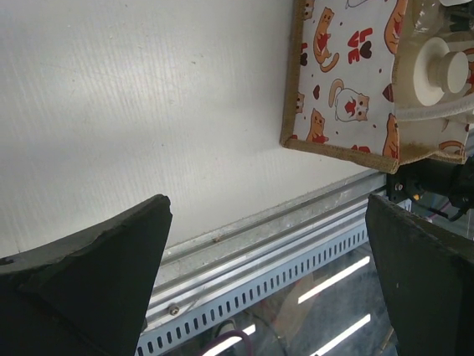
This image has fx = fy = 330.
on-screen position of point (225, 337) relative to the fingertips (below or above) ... below
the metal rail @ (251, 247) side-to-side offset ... left: 0.022 metres
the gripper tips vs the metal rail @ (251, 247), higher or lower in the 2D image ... higher
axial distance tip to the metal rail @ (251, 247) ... 0.096 metres
